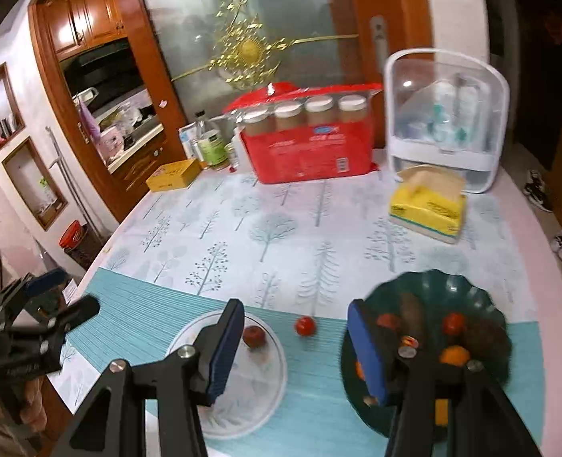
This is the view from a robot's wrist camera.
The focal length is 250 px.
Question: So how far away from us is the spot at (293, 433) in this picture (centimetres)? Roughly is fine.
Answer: 22 centimetres

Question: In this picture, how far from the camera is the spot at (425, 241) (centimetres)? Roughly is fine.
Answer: 37 centimetres

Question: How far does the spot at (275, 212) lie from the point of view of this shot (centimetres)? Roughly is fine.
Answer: 52 centimetres

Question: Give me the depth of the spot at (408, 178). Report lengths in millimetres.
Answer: 371 millimetres

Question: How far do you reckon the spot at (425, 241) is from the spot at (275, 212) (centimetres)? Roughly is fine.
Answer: 30 centimetres

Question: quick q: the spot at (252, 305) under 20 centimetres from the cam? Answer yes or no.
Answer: no

